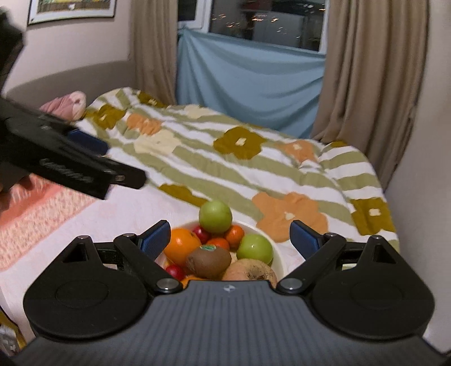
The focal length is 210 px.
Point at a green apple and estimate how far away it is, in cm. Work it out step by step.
Pixel: (254, 247)
Opposite edges: (239, 245), (272, 251)
Apparent size = √((272 - 239)² + (251 - 245)²) = 34 px
Physical size ≈ 4.9 cm
Distance = focal length · physical size / apparent size = 210 · 4.9 / 34 = 30.3 cm
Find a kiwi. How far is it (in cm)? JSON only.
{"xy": [209, 261], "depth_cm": 23.9}
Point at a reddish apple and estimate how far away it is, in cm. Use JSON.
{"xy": [176, 271], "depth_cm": 26.0}
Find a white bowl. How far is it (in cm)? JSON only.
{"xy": [278, 265], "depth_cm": 28.8}
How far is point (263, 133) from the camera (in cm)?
115.0
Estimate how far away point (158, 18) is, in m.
1.182
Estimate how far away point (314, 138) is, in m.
1.228
